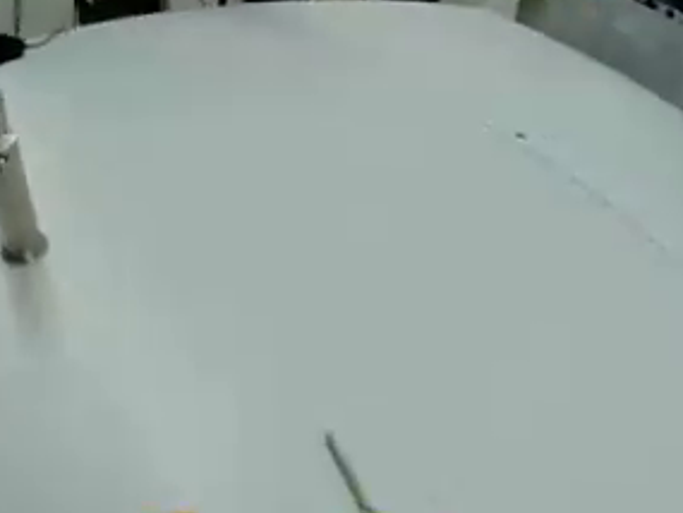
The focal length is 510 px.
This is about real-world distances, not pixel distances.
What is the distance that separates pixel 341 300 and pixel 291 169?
11.8 centimetres

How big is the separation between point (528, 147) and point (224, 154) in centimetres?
26.1

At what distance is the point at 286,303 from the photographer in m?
0.226

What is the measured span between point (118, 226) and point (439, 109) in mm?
309

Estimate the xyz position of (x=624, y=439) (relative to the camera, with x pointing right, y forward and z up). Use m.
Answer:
(0.132, 0.195, -0.078)

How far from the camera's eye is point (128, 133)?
1.084 ft

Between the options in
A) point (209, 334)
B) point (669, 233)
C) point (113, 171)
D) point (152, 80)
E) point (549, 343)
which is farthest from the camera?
point (152, 80)

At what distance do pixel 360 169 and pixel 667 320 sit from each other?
0.729ft

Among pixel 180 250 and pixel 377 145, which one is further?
pixel 377 145

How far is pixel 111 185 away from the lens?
277mm

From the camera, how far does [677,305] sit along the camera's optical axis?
0.931 ft

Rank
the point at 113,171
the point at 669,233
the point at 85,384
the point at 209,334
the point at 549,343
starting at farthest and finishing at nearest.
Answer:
1. the point at 669,233
2. the point at 113,171
3. the point at 549,343
4. the point at 209,334
5. the point at 85,384

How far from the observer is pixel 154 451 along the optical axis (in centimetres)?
15.8

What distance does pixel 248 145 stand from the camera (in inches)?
13.23

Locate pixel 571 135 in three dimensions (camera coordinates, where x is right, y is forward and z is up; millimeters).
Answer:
(237, 473, 125)

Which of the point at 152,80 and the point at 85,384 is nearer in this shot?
the point at 85,384

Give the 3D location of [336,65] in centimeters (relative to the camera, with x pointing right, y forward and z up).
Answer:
(0.0, 49.9, 19.6)

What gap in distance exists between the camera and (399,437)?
0.181m

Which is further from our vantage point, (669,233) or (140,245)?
(669,233)

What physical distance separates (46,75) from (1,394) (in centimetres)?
37.7

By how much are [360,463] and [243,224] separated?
0.144m

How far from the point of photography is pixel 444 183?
33.8cm

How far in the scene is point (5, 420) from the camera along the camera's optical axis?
0.498ft
